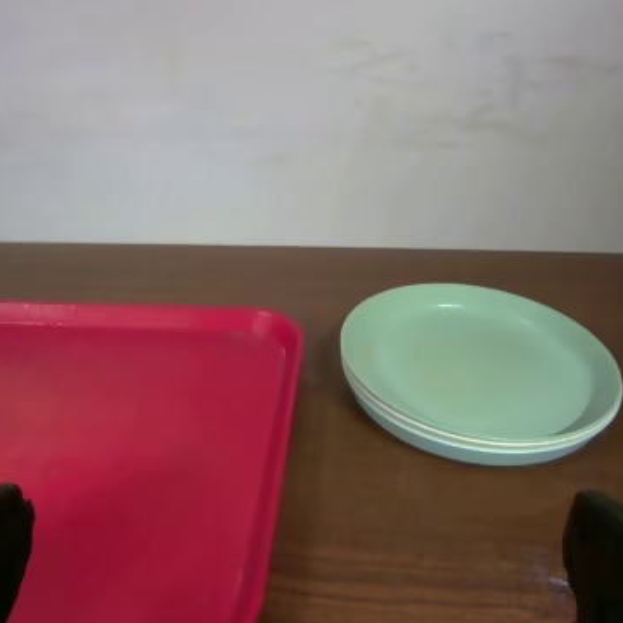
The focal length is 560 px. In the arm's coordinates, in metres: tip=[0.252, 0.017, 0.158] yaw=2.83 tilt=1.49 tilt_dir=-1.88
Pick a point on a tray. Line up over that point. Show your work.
Tray: at (113, 405)
Where the gripper would land: below the image
Gap right in the image ≈ -0.132 m
Gap up in the image ≈ 0.239 m
Image right, in the arm's axes = (cos(yaw), sin(yaw)) = (cos(2.83), sin(2.83)) = (-0.952, 0.307)
Image up, in the arm's axes = (-sin(yaw), cos(yaw)) = (-0.307, -0.952)
Move = gap right × image right + gap up × image up = -0.132 × (-0.952, 0.307) + 0.239 × (-0.307, -0.952) = (0.052, -0.268) m
Target = tip + move = (0.252, 0.017) + (0.052, -0.268) = (0.304, -0.251) m
Distance to move = √(0.052² + (-0.268)²) = 0.273 m
Lined up before moving (within 0.02 m)? 0.273 ≥ 0.02, so no
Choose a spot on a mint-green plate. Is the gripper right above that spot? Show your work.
Mint-green plate: at (469, 360)
Where the gripper would land: below the image
Gap right in the image ≈ 0.123 m
Gap up in the image ≈ 0.277 m
Image right, in the arm's axes = (cos(yaw), sin(yaw)) = (cos(2.83), sin(2.83)) = (-0.952, 0.307)
Image up, in the arm's axes = (-sin(yaw), cos(yaw)) = (-0.307, -0.952)
Move = gap right × image right + gap up × image up = 0.123 × (-0.952, 0.307) + 0.277 × (-0.307, -0.952) = (-0.202, -0.226) m
Target = tip + move = (0.252, 0.017) + (-0.202, -0.226) = (0.050, -0.209) m
Distance to move = √((-0.202)² + (-0.226)²) = 0.303 m
Lined up (within 0.02 m)? 0.303 ≥ 0.02, so no
